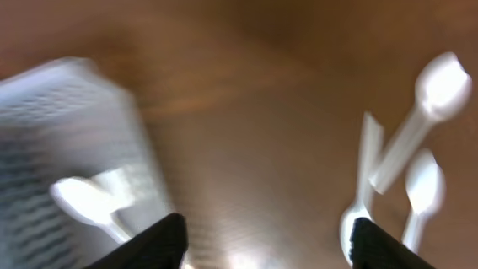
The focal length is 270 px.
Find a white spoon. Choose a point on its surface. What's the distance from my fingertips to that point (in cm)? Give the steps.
Where the fingertips would meet: at (266, 237), depth ≈ 9.5 cm
White spoon: at (87, 202), depth ≈ 29.5 cm
Ahead = object depth - fingertip depth = 29.5 - 9.5 = 20.0 cm
Right of the fingertips ≈ -19.6 cm
Down from the fingertips ≈ 3.7 cm
Distance = sqrt(ahead^2 + right^2 + down^2) = sqrt(20.0^2 + (-19.6)^2 + 3.7^2) = 28.2 cm
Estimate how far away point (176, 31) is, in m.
0.310
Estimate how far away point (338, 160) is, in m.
0.316
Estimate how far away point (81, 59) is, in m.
0.308
